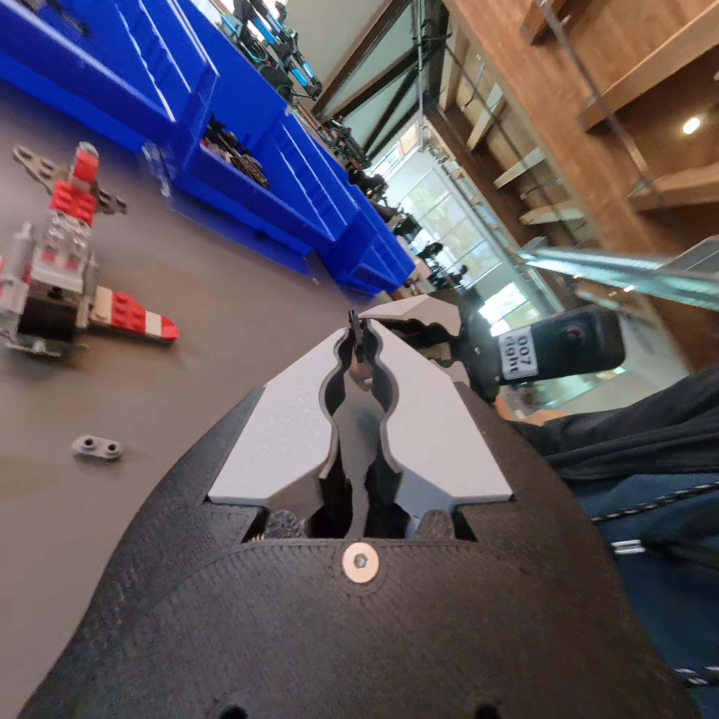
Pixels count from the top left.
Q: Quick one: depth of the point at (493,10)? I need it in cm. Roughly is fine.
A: I'd estimate 354 cm.
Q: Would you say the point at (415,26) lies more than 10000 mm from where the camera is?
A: Nope.
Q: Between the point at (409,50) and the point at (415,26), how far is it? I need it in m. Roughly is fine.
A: About 0.46 m apart.
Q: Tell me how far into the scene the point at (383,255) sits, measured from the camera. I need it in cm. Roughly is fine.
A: 67 cm from the camera.
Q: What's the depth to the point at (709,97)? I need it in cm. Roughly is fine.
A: Approximately 264 cm.
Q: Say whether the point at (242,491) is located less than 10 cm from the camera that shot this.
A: Yep.
